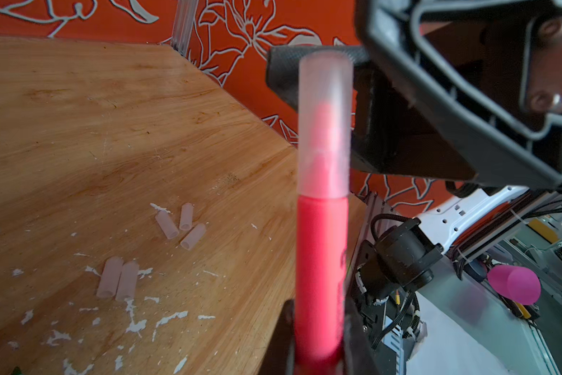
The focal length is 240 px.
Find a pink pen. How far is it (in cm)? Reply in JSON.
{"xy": [313, 249], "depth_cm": 6.3}
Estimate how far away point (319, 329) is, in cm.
6.4
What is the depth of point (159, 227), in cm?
32.7
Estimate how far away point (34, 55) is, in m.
0.421
